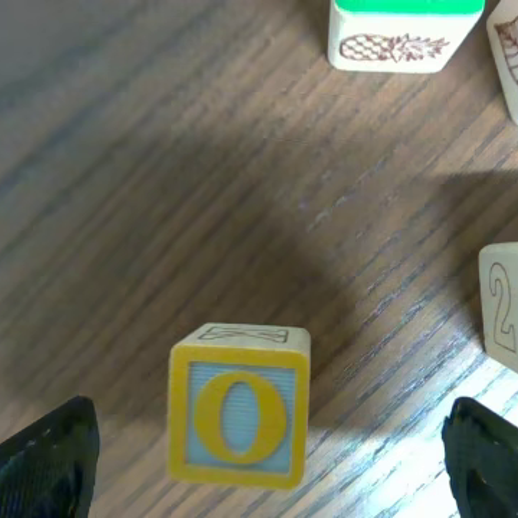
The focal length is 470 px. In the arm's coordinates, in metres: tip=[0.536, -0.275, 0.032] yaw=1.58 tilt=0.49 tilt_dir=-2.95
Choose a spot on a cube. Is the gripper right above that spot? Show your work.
Cube: at (239, 364)
Spot straight below the gripper: (262, 424)
Offset right in the picture ≈ -0.004 m
Offset up in the picture ≈ 0.012 m
Picture right, in the arm's axes = (cos(yaw), sin(yaw)) = (cos(1.58), sin(1.58)) = (-0.009, 1.000)
Picture up, in the arm's axes = (-sin(yaw), cos(yaw)) = (-1.000, -0.009)
Move = offset right × picture right + offset up × picture up = -0.004 × (-0.009, 1.000) + 0.012 × (-1.000, -0.009) = (-0.012, -0.004) m
Goal = tip + move = (0.536, -0.275) + (-0.012, -0.004) = (0.524, -0.279) m
Distance to move = √((-0.012)² + (-0.004)²) = 0.013 m
Lined up (within 0.02 m)? 0.013 < 0.02, so yes
